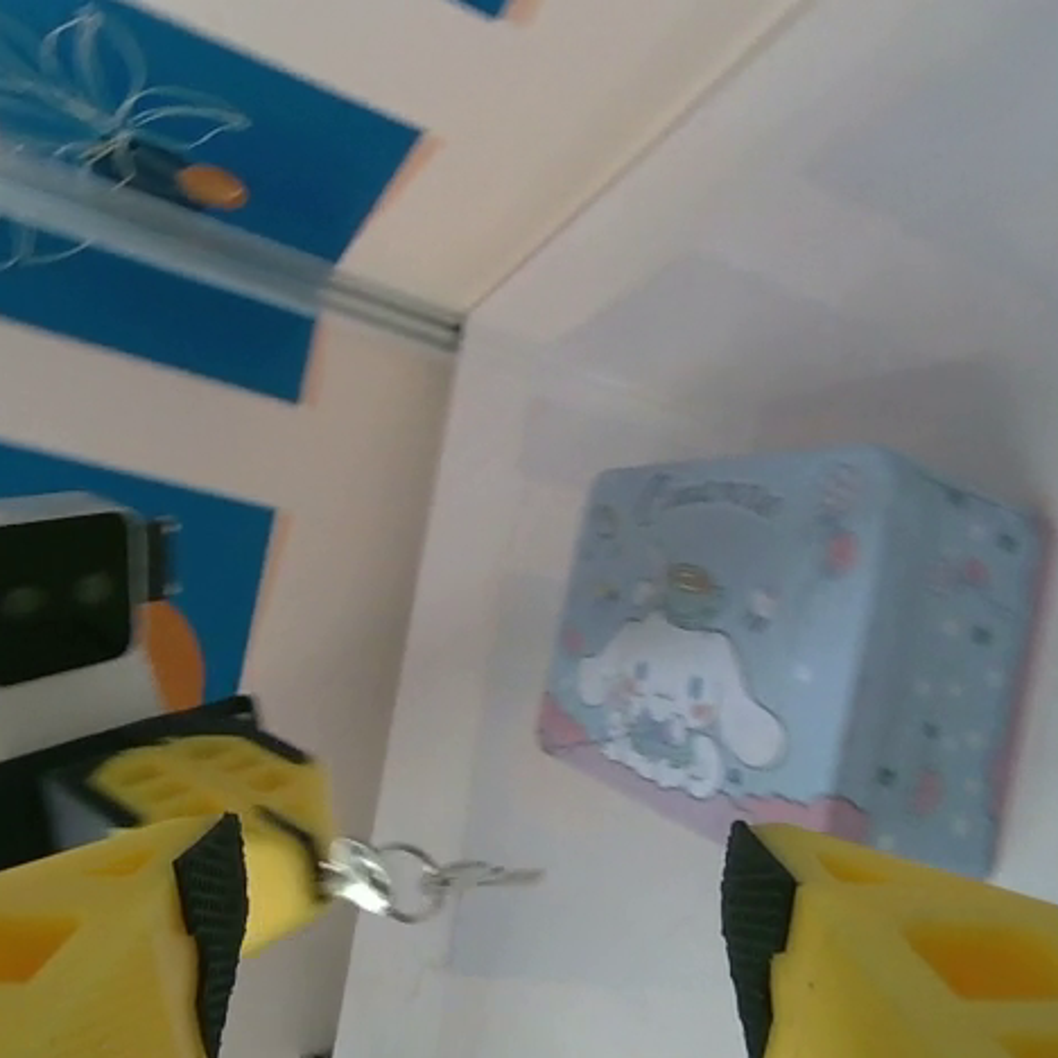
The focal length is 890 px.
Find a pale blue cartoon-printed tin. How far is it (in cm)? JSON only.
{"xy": [796, 634], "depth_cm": 26.9}
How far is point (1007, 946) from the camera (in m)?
0.069
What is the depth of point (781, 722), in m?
0.267
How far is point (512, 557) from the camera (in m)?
0.651
